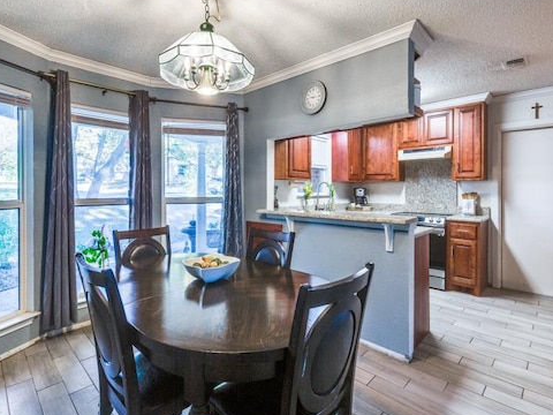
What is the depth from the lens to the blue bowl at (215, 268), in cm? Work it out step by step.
Edges: (185, 269), (240, 260)
Physical span across the view ~ 31.2 cm
Span in pixels = sqrt((240 - 185)**2 + (269 - 260)**2) = 56 px
Focal length ~ 320 px
Distance from the camera = focal length * physical span / span in pixels = 320 * 31.2 / 56 = 178.3 cm
